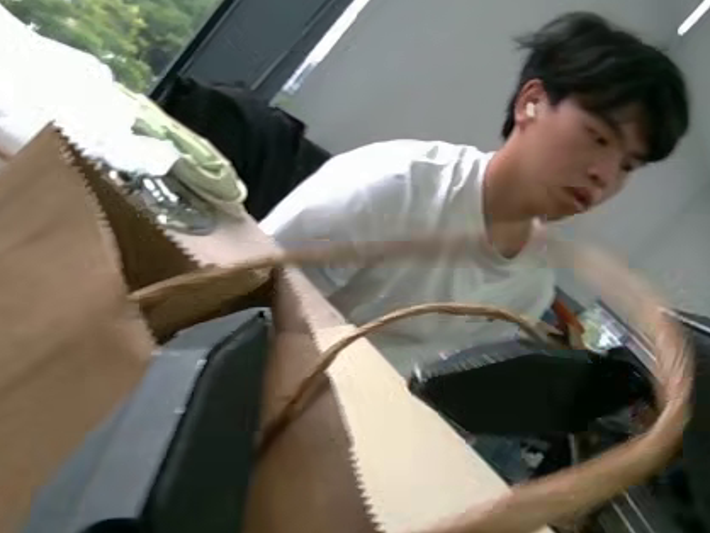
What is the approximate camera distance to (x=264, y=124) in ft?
3.483

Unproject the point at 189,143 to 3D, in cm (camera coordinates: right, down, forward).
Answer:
(-17.6, -13.1, 74.1)

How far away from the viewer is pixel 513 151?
0.900 metres

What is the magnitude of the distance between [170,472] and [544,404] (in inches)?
4.76

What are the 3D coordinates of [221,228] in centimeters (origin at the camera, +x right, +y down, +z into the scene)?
(-14.2, -3.9, 73.6)

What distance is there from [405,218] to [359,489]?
2.636 feet

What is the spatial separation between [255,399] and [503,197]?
0.856m

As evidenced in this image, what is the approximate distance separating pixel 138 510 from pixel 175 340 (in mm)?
28

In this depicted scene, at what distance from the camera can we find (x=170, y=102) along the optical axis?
100.9cm

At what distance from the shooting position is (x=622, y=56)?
0.819 meters

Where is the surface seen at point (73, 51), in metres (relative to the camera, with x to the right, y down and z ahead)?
(-0.280, -0.214, 0.701)

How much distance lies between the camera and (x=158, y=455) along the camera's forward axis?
2.61 inches

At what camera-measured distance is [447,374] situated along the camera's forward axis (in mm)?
157

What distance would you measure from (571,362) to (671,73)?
2.567 ft

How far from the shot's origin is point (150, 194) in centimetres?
65.4

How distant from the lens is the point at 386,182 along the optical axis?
90.9 cm

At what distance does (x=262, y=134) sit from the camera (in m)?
1.051
